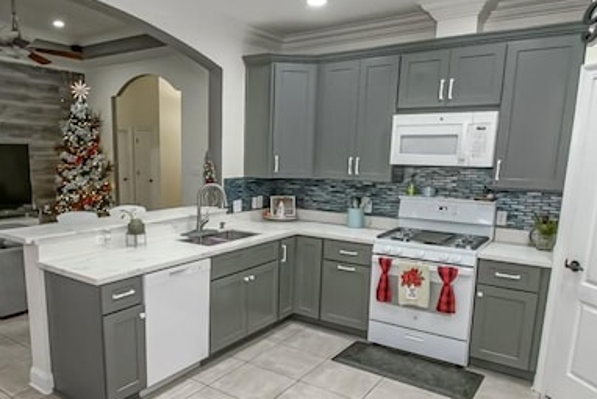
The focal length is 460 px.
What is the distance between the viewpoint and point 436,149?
13.0 ft

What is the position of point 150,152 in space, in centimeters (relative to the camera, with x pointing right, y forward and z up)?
(-273, 821, 85)

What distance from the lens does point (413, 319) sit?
3.73 metres

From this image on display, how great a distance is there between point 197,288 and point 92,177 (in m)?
4.87

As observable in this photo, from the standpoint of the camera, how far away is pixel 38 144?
7.31 m

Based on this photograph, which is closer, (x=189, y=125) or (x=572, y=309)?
(x=572, y=309)

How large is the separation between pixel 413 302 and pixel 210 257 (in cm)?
161

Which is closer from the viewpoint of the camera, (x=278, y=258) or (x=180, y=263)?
(x=180, y=263)

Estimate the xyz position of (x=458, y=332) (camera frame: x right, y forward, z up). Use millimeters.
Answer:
(1190, 3557, -1014)

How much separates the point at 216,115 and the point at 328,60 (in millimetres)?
1164

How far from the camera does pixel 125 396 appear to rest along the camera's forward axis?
2617 mm

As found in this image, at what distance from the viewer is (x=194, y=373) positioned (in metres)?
3.21

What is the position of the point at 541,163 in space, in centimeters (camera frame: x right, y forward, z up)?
(174, 359, 25)

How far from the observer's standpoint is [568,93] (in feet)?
11.4

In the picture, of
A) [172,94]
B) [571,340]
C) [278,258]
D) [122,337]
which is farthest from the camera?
[172,94]

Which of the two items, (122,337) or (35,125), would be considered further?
(35,125)

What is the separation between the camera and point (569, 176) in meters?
3.17

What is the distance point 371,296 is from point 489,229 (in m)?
1.11

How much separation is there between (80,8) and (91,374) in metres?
4.47

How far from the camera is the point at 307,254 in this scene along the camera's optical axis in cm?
424

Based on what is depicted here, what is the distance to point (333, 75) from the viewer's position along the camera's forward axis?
4415 millimetres

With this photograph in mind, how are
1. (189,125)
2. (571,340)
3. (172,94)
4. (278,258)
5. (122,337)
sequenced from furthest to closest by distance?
1. (172,94)
2. (189,125)
3. (278,258)
4. (571,340)
5. (122,337)

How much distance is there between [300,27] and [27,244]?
325cm
